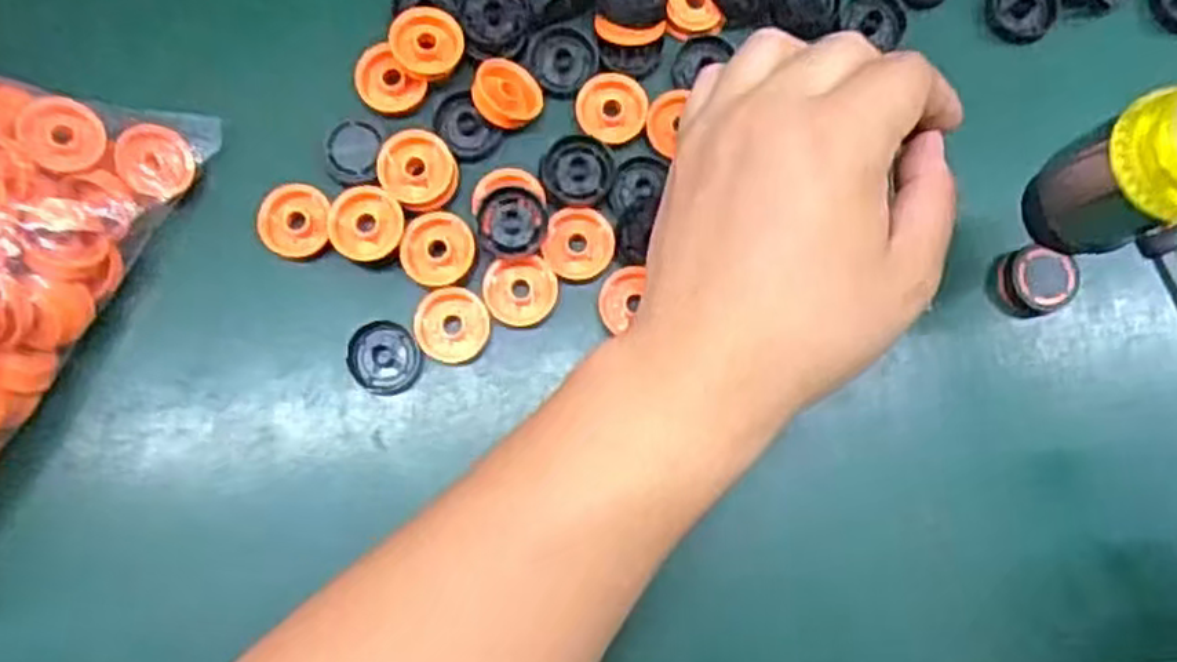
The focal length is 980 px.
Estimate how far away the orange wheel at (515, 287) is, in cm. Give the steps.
Opposite edges: (481, 290), (559, 290)
Real size ≈ 2.8 cm
Size in the image = 559 − 481 = 78 px
Depth = focal length × real size / size in the image = 980 × 2.8 / 78 = 35.2 cm
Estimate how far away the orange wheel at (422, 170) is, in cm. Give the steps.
Opposite edges: (376, 170), (458, 170)
Real size ≈ 2.9 cm
Size in the image = 458 − 376 = 82 px
Depth = focal length × real size / size in the image = 980 × 2.9 / 82 = 34.7 cm
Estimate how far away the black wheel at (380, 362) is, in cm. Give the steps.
Opposite edges: (345, 360), (424, 360)
Real size ≈ 2.7 cm
Size in the image = 424 − 345 = 79 px
Depth = focal length × real size / size in the image = 980 × 2.7 / 79 = 33.5 cm
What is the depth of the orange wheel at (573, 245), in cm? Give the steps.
Opposite edges: (540, 247), (615, 246)
Real size ≈ 2.7 cm
Size in the image = √((615 − 540)² + (247 − 246)²) = 75 px
Depth = focal length × real size / size in the image = 980 × 2.7 / 75 = 35.3 cm
